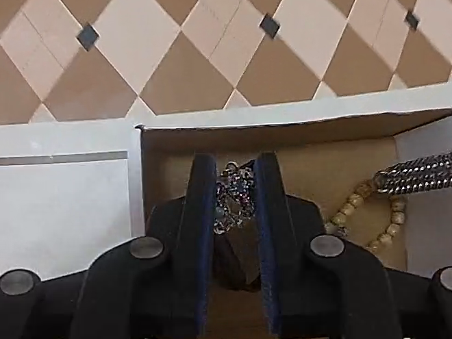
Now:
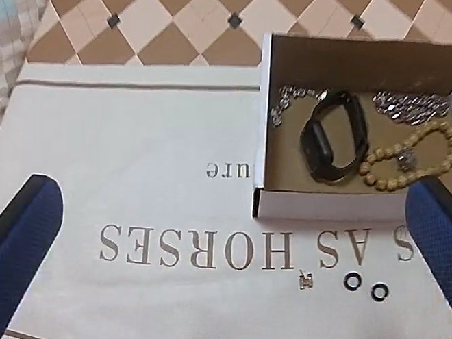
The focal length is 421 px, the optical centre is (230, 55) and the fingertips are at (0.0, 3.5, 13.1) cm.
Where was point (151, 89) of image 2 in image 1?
out of view
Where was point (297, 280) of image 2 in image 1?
out of view
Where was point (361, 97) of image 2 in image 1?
[280, 164]
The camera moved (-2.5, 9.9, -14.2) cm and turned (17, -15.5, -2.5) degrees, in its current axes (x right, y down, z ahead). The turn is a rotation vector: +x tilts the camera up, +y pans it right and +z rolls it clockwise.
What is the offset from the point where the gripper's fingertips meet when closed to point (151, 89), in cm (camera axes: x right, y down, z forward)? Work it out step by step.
In image 1: out of view, so can't triangulate
Depth ≈ 36.6 cm
Right of the camera = (x − centre x) × depth ÷ focal length = (151 − 230) × 36.6 ÷ 421 = -6.9 cm
Down from the camera = (y − centre y) × depth ÷ focal length = (89 − 55) × 36.6 ÷ 421 = 3.0 cm
From the fingertips = (right, down, depth) − fingertips = (-6.9, 3.0, 36.6) − (0.0, 3.5, 13.1) = (-6.9, -0.5, 23.5) cm
Would closing now pinch that exact spot? no
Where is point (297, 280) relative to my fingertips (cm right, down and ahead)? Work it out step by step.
In image 1: out of view, so can't triangulate
Depth ≈ 26.7 cm
Right of the camera ≈ 4.8 cm
Down from the camera ≈ 16.0 cm
From the fingertips = (right, down, depth) − fingertips = (4.8, 16.0, 26.7) − (0.0, 3.5, 13.1) = (4.8, 12.5, 13.6) cm
Would closing now pinch that exact spot? no
